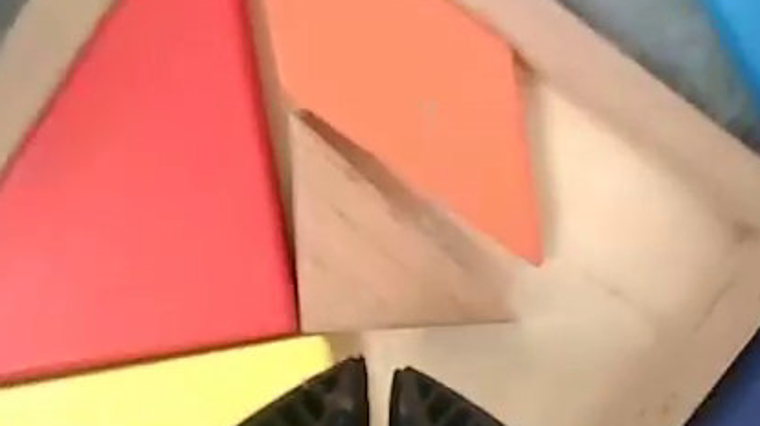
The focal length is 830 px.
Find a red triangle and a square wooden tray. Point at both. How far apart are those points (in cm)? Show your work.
Red triangle: pixel (127, 241), depth ≈ 13.2 cm
Square wooden tray: pixel (678, 237), depth ≈ 14.0 cm
Gap in the image plane ≈ 9.0 cm
Depth gap = 14.0 − 13.2 = 0.8 cm
Total distance = √(gap in the image plane² + depth gap²) = √(9.0² + 0.8²) = 9.0 cm
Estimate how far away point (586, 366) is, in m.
0.142
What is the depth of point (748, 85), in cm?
13.6
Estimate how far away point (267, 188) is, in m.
0.133
